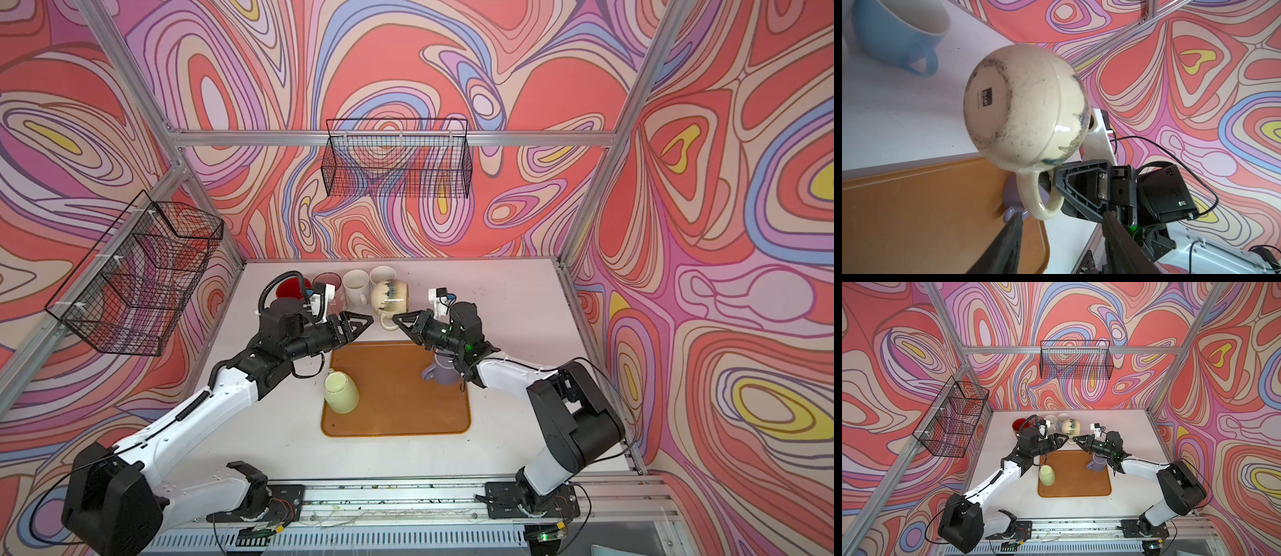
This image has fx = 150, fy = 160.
(1) Fingertips to the blue mug located at (896,35): how far? Use cm. Just the number.
Solution: 27.1
